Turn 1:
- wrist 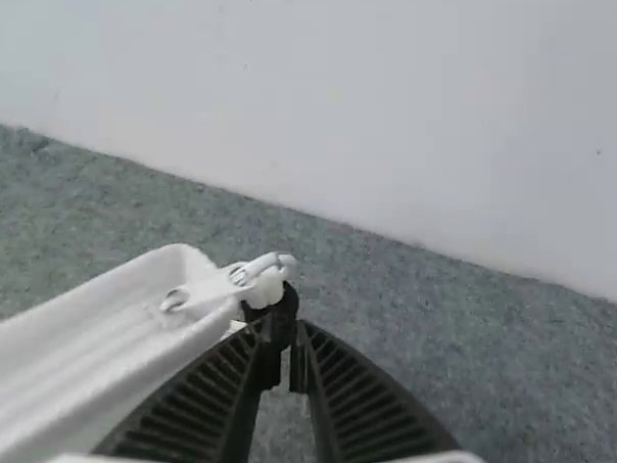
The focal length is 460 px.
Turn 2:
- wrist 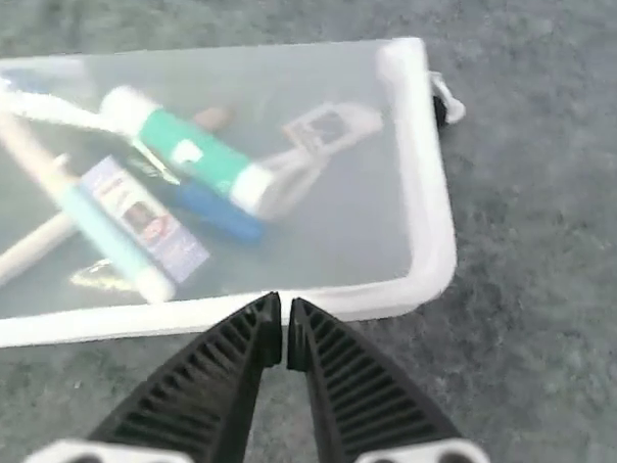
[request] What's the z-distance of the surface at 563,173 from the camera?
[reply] 0.234 m
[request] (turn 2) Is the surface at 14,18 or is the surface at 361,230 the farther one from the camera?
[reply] the surface at 14,18
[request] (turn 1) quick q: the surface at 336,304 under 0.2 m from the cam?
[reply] nope
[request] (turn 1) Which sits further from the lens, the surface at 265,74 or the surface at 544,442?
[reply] the surface at 265,74
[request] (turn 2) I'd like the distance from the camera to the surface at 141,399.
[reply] 0.089 m
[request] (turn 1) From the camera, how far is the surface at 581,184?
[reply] 0.343 m
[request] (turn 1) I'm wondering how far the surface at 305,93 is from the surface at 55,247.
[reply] 0.236 m
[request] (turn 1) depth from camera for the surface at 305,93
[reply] 0.364 m
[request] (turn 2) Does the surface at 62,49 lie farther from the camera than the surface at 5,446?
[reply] yep
